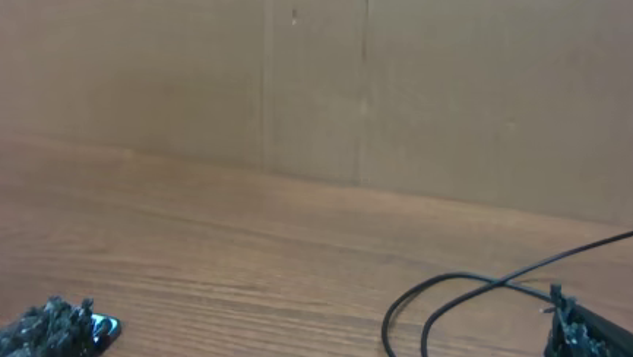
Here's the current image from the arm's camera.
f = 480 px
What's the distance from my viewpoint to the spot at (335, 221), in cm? Approx. 59.3 cm.
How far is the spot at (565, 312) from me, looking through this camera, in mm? Approx. 92 mm.
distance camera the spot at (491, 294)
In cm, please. Approx. 46.8 cm.
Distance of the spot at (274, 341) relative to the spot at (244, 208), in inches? Approx. 9.5 in.
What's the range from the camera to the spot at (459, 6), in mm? Approx. 555 mm.
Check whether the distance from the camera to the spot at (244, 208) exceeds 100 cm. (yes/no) No.
